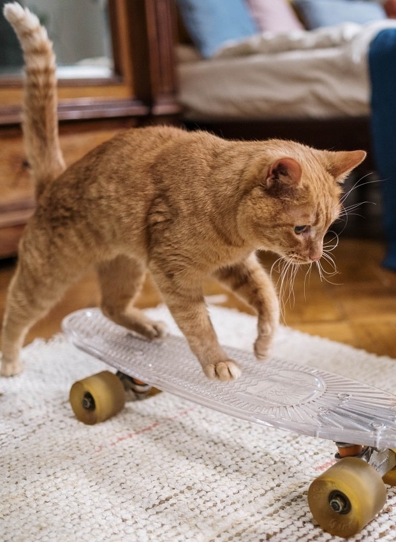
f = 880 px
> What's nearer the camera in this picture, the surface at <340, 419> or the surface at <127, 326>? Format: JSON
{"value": "surface at <340, 419>"}
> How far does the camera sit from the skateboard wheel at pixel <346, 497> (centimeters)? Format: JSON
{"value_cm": 67.4}
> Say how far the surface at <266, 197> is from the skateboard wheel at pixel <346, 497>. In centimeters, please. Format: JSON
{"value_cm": 26.1}
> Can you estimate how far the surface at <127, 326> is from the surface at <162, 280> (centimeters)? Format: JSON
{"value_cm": 16.4}
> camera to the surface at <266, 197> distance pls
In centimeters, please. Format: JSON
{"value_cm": 77.0}
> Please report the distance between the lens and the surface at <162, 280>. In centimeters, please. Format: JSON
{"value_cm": 83.8}
